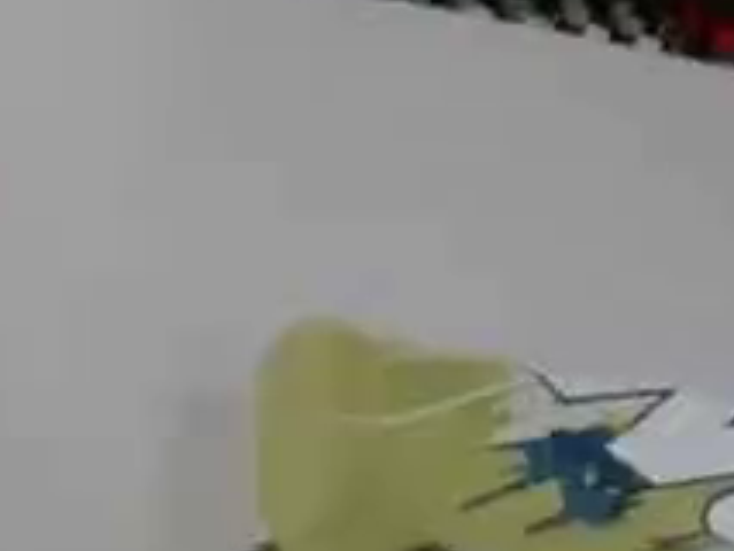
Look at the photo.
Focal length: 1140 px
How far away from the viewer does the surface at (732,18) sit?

Approximately 148.7 centimetres

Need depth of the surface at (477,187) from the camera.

Approximately 42.1 centimetres

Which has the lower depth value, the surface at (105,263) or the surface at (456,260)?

The surface at (105,263)

